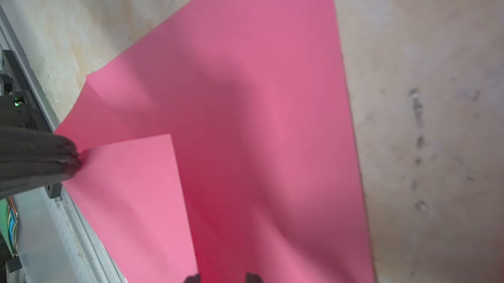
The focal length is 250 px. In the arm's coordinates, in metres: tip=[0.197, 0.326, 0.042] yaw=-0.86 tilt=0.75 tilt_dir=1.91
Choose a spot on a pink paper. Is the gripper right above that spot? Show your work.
Pink paper: pixel (233, 80)
Going straight down, the gripper lands at: (265, 244)
Offset right in the picture ≈ -0.017 m
Offset up in the picture ≈ 0.069 m
Picture right, in the arm's axes = (cos(yaw), sin(yaw)) = (cos(-0.86), sin(-0.86)) = (0.652, -0.758)
Picture up, in the arm's axes = (-sin(yaw), cos(yaw)) = (0.758, 0.652)
Move = offset right × picture right + offset up × picture up = -0.017 × (0.652, -0.758) + 0.069 × (0.758, 0.652) = (0.041, 0.058) m
Target = tip + move = (0.197, 0.326) + (0.041, 0.058) = (0.238, 0.384) m
Length of the move = √(0.041² + 0.058²) = 0.071 m
Lined up (within 0.02 m)? 0.071 ≥ 0.02, so no
